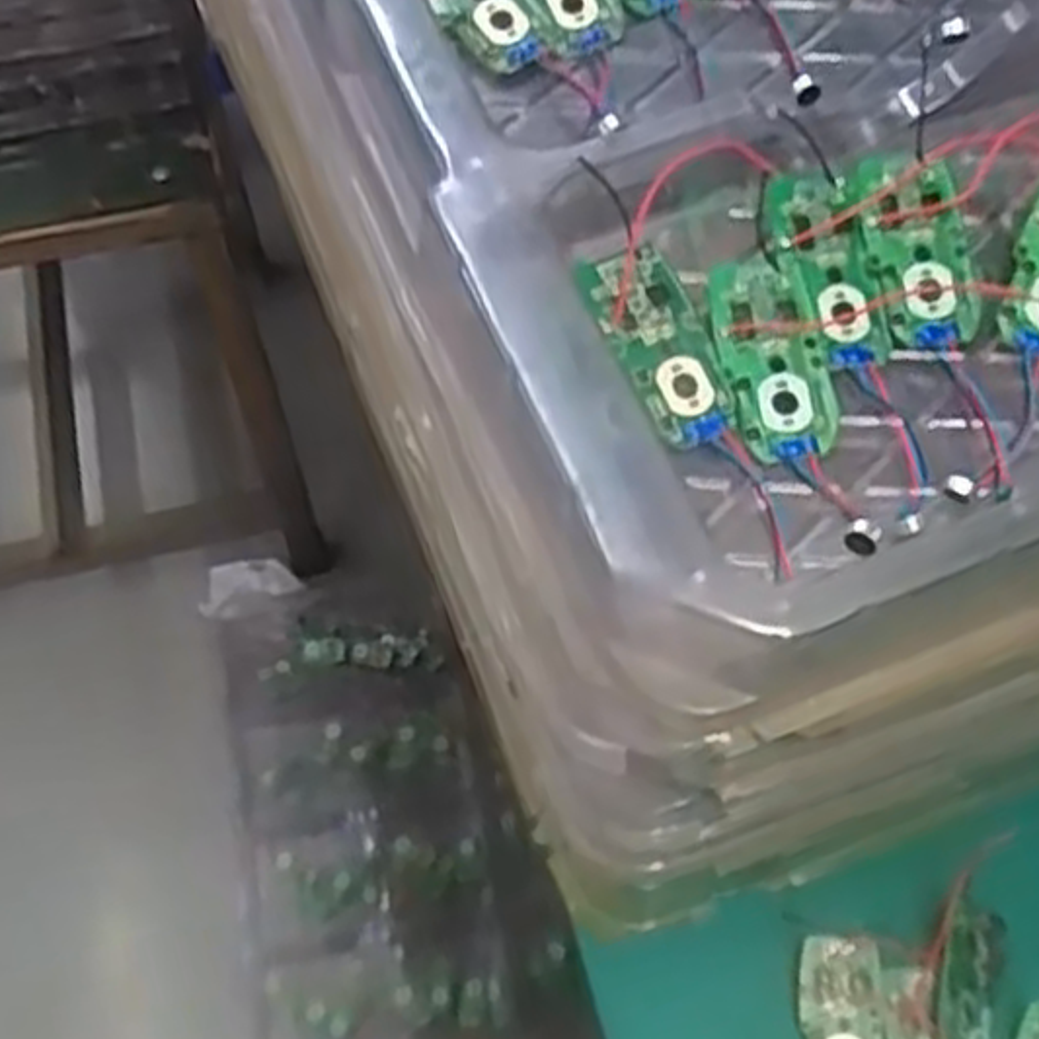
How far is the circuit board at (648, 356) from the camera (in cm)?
24.7
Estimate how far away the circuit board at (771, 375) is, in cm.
24.9
